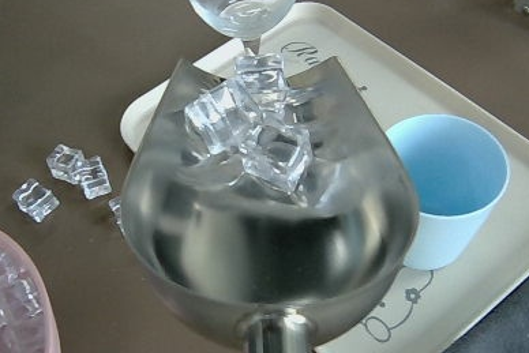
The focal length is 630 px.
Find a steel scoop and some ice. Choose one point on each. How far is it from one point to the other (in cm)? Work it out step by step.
Steel scoop: at (266, 270), depth ≈ 15.2 cm
Ice: at (33, 196), depth ≈ 48.3 cm
Difference across the image ≈ 16.0 cm
Depth difference = 48.3 − 15.2 = 33.1 cm
Straight-line distance = √(difference across the image² + depth difference²) = √(16.0² + 33.1²) = 36.8 cm
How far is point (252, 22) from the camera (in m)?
0.402
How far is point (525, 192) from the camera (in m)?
0.443
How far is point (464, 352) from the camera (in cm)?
37.0
